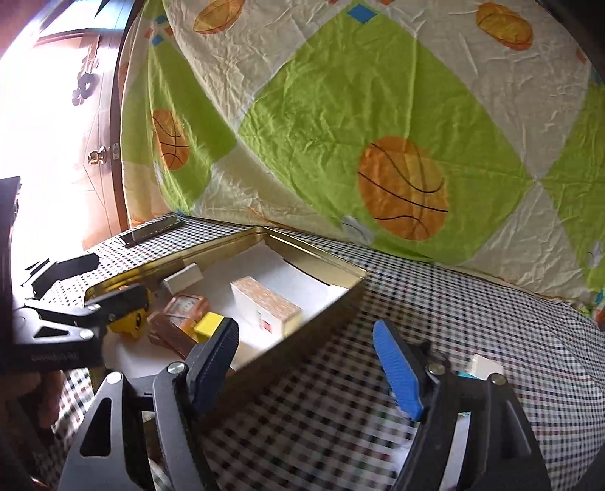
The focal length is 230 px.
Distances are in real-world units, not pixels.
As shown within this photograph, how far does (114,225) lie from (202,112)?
54.4cm

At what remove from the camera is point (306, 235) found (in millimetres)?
455

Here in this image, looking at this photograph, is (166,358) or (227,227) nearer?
(166,358)

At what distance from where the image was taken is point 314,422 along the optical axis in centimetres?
14.8

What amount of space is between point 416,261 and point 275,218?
0.287 m

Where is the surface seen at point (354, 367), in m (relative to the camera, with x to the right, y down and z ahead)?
(0.047, 0.101, 0.199)

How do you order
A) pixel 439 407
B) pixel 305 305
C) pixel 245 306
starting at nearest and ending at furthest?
pixel 439 407 < pixel 245 306 < pixel 305 305

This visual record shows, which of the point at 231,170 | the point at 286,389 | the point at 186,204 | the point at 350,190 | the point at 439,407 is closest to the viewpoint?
the point at 439,407

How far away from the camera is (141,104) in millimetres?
408

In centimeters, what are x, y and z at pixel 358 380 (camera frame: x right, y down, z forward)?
(4.8, 10.8, 18.5)

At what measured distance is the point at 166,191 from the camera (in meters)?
0.505

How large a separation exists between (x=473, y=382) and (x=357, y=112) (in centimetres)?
35.3

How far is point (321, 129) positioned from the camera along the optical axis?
1.062ft

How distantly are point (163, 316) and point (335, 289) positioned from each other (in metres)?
0.202

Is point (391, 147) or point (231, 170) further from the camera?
point (231, 170)

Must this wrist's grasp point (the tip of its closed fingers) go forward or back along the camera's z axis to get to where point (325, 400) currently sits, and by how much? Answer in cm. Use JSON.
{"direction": "forward", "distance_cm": 3.8}

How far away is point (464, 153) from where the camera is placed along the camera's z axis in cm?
25.8

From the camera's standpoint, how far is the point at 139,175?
519 millimetres

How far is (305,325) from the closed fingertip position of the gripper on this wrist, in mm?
51

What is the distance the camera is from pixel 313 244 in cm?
42.4

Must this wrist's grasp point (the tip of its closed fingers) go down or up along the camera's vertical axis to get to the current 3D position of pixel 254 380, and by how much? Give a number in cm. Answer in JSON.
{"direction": "down", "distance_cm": 5.2}

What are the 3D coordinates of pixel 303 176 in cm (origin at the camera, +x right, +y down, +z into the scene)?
(-0.4, -14.4, 38.1)

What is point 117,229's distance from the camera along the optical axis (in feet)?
2.020

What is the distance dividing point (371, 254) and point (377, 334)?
0.314m

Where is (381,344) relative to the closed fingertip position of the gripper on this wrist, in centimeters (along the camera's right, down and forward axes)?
(3.5, 0.3, -2.9)

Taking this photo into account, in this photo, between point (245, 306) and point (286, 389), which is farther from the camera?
point (245, 306)

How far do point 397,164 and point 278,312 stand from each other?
0.894ft
